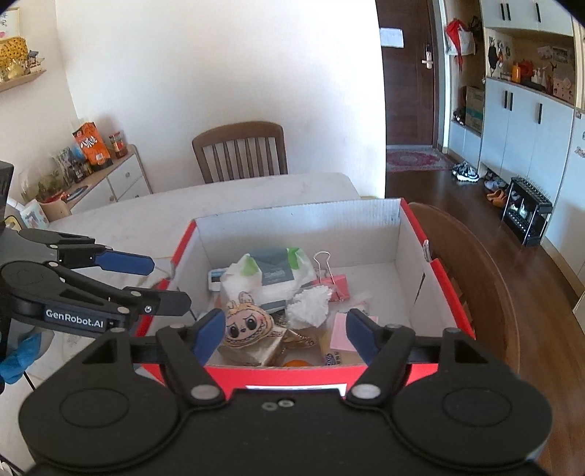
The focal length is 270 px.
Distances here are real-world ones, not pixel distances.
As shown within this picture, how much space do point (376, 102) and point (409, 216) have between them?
42.28 inches

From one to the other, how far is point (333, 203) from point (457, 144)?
2815mm

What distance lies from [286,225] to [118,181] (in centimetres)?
115.4

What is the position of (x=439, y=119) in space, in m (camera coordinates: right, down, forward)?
(1.693, -1.446, 2.421)

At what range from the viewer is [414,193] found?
200.2 cm

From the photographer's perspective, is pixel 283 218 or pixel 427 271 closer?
pixel 427 271

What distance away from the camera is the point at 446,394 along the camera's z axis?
0.050 metres

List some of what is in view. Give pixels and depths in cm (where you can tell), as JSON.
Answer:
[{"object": "pink binder clip", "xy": [335, 282]}, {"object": "orange", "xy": [296, 363]}, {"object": "red cardboard box", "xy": [450, 294], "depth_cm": 19.6}, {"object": "bunny-eared doll", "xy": [247, 324], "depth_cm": 25.3}, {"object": "wooden chair", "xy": [240, 152], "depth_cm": 125.0}, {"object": "white fluffy wad", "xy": [307, 306], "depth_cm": 28.1}]

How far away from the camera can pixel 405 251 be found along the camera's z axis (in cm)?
32.0

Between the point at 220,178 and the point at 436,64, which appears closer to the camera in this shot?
the point at 220,178

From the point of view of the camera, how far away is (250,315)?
0.257 meters

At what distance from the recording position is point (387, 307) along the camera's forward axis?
32.5 cm

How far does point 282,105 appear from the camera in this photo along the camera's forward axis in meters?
1.136

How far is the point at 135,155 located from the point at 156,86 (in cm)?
39.9

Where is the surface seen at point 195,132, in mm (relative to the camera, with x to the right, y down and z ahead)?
(-455, -586, 1214)

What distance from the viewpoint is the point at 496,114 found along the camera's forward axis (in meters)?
1.509

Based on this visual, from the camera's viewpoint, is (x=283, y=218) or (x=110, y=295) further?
(x=283, y=218)

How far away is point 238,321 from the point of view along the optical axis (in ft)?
0.835
